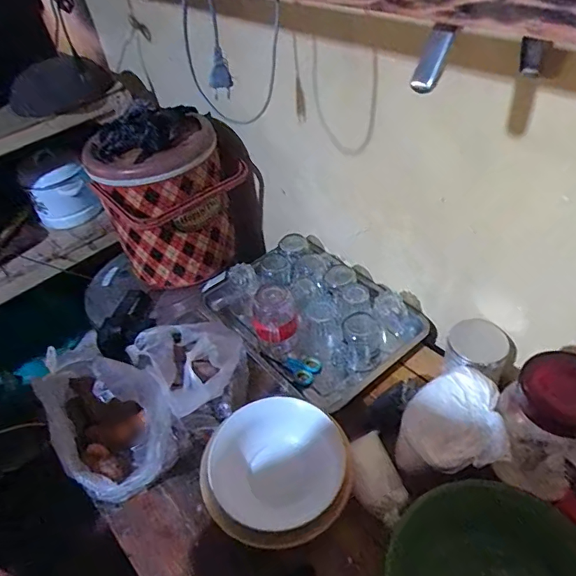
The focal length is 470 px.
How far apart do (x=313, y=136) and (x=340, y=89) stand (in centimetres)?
12.4

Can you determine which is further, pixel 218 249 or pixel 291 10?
pixel 218 249

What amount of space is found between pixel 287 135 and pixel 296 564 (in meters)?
0.75

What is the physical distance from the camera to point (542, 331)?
67.0 centimetres

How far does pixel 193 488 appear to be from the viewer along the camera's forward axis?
71.5cm

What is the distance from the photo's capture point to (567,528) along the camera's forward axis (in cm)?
54.5

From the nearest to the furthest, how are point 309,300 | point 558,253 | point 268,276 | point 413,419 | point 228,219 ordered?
point 558,253, point 413,419, point 309,300, point 268,276, point 228,219

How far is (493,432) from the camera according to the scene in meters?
0.59

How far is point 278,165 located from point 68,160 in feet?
1.97

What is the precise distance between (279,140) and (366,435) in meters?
0.60

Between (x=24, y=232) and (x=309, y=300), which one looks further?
(x=24, y=232)

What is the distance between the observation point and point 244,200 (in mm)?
1072

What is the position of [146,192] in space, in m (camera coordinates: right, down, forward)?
(-0.286, -0.193, 0.956)

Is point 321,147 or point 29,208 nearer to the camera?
point 321,147

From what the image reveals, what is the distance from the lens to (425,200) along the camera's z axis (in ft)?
2.41

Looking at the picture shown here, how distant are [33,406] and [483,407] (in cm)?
148.5

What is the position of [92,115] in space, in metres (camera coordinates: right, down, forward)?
(-0.515, -0.454, 1.248)

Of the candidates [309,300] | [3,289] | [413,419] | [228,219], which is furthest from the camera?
[3,289]

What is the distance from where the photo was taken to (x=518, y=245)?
2.143 ft

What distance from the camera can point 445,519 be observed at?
23.24 inches

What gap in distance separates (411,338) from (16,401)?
1.36 m

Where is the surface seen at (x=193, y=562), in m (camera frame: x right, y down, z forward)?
(-0.127, 0.370, 0.638)

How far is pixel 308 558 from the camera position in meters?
0.62
